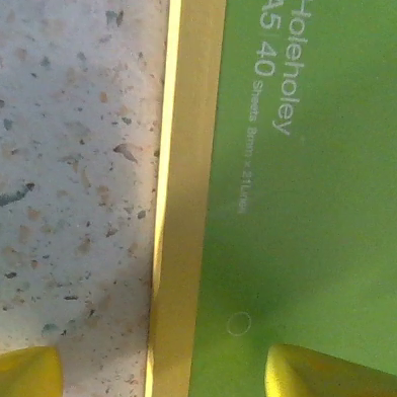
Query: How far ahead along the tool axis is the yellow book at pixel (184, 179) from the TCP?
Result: 1.1 centimetres
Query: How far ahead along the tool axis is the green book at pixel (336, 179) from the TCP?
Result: 2.1 centimetres
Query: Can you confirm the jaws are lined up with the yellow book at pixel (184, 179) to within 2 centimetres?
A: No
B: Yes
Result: A
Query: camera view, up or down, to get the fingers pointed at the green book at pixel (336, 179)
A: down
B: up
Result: B
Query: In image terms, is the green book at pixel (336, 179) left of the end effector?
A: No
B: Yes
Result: A
